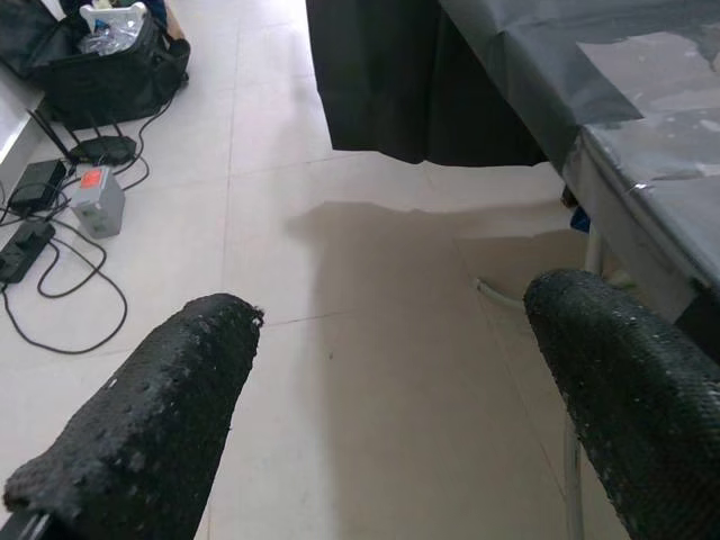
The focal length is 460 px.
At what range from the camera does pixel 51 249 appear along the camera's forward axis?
3.913 ft

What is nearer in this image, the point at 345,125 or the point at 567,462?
the point at 567,462

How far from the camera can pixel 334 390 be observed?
872 mm

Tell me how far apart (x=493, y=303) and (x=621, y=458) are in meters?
0.92

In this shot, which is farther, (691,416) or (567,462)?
(567,462)

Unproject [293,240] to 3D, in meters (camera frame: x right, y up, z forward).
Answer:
(-0.165, 0.085, 1.127)

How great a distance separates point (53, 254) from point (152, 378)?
1343 millimetres

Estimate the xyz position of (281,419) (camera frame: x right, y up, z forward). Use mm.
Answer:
(-144, -265, 848)

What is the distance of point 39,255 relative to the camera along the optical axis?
1179 mm

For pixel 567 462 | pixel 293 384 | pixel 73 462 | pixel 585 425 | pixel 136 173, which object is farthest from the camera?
pixel 136 173

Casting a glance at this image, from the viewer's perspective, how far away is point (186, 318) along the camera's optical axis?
8.1 cm

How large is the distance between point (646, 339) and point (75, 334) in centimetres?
114.2

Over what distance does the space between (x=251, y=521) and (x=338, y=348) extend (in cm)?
33.5

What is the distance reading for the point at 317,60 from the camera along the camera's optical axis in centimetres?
83.8

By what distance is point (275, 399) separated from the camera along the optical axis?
0.87 metres

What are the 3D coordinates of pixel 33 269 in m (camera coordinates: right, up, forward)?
(-0.816, 0.015, 1.150)

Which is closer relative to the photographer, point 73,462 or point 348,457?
point 73,462

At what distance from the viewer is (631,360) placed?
7.0 centimetres

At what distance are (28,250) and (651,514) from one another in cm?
140.5

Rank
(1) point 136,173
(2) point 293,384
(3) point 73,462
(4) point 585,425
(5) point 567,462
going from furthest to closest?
(1) point 136,173, (2) point 293,384, (5) point 567,462, (4) point 585,425, (3) point 73,462

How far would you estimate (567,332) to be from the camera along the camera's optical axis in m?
0.09

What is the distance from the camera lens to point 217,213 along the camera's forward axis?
121.8 centimetres

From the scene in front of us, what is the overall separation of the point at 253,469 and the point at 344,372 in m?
0.23
